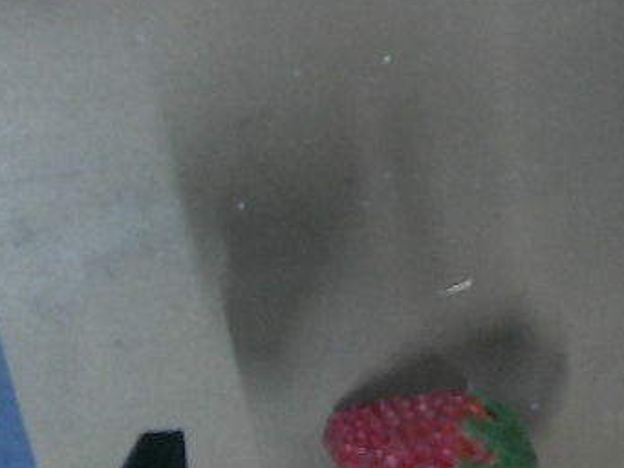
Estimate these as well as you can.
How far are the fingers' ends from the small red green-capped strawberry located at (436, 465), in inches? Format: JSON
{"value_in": 0.7}
